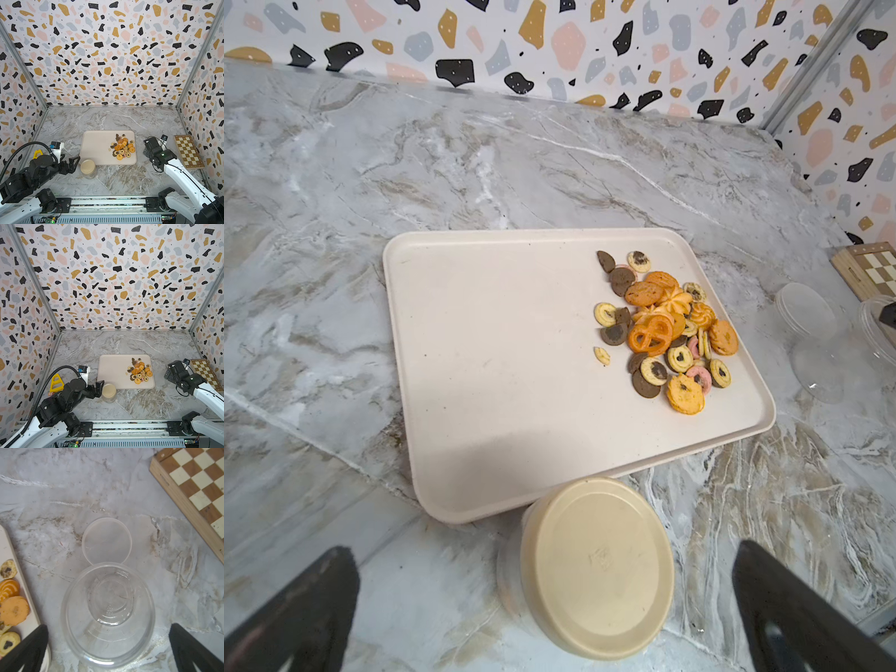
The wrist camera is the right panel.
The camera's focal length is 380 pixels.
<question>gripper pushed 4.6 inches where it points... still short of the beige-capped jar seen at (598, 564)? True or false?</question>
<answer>false</answer>
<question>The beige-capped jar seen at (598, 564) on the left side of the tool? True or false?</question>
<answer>false</answer>
